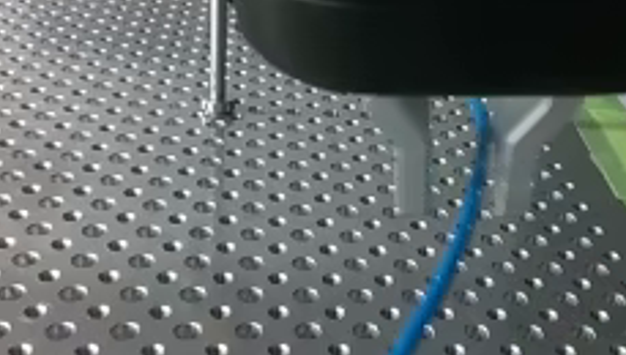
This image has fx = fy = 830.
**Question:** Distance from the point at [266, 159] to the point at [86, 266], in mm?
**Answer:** 105 millimetres.

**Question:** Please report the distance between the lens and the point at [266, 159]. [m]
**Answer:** 0.393 metres.

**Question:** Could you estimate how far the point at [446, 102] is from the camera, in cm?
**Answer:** 47.1 centimetres.

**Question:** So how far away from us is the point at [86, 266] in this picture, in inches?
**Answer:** 12.5 inches.

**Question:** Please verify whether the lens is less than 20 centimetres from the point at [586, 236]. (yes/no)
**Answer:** No.

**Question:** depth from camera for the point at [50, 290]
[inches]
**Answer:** 11.8 inches.

